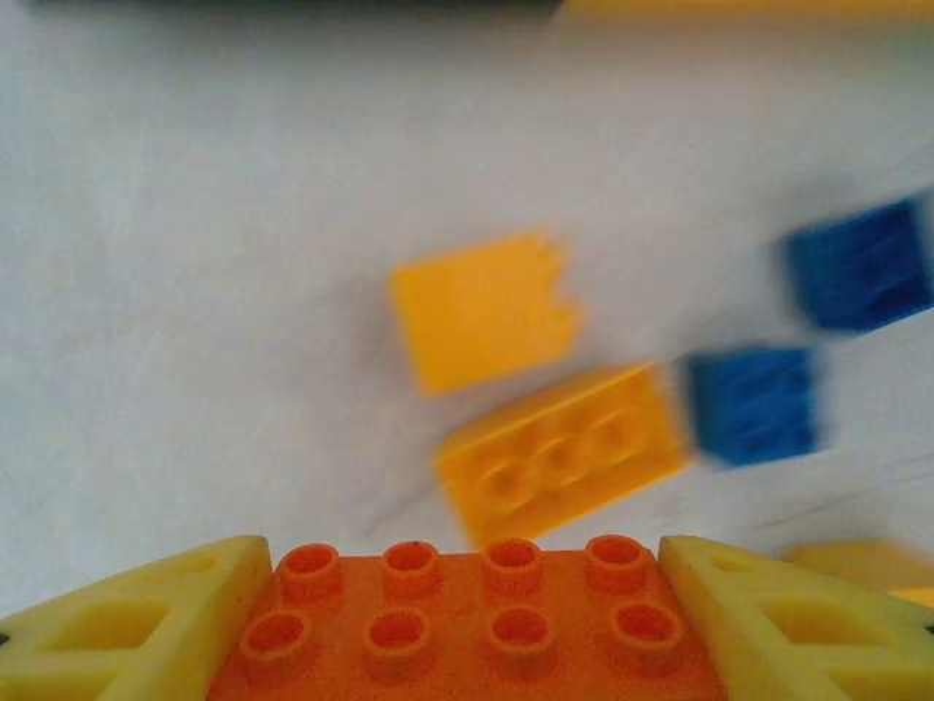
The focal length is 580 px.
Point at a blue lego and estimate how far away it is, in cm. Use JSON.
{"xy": [861, 276], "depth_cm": 15.7}
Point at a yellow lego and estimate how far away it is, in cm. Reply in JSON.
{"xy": [599, 437], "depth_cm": 15.5}
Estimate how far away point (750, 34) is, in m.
0.168
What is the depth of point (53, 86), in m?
0.148
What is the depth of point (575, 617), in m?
0.076
